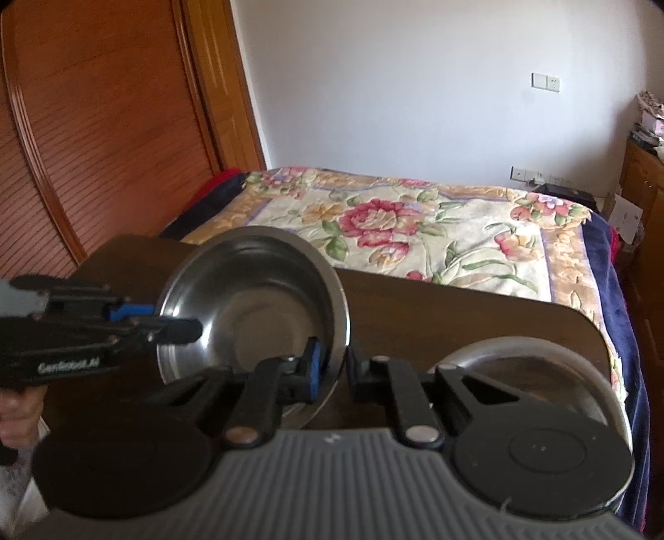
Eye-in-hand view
The distance between the lens and the surface at (338, 94) is 1.7 m.
The surface at (283, 89) appears at a camera distance of 1.8 m.
The surface at (234, 97) appears at a camera distance of 1.8 m.
The surface at (226, 48) appears at a camera distance of 1.6 m.
The distance from the camera to the surface at (400, 111) comes out to 1.6 m.
The camera is separated from the surface at (232, 205) by 1.1 m.
The estimated distance from the surface at (234, 97) to the surface at (338, 94) is 0.7 m.
